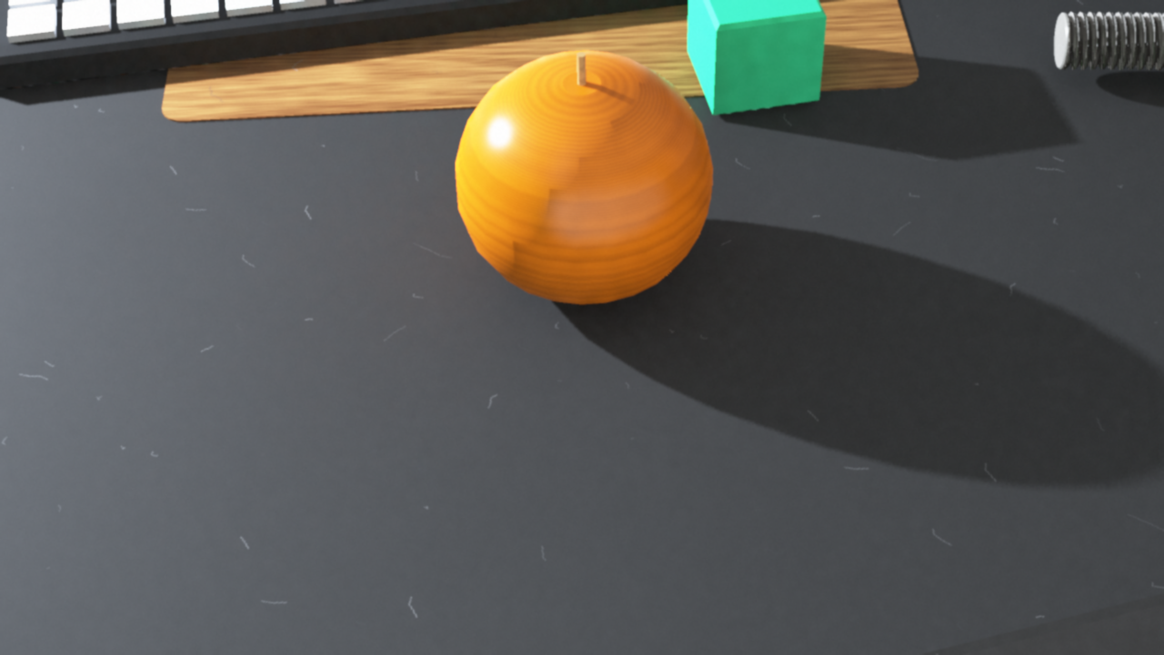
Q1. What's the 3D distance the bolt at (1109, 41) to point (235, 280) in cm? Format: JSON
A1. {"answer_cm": 30}

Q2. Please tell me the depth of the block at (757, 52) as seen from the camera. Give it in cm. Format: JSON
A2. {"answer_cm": 62}

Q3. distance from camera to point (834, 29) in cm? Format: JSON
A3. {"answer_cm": 67}

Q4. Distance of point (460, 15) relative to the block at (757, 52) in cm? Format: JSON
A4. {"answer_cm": 11}

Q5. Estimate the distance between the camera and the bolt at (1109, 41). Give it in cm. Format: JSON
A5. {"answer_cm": 63}

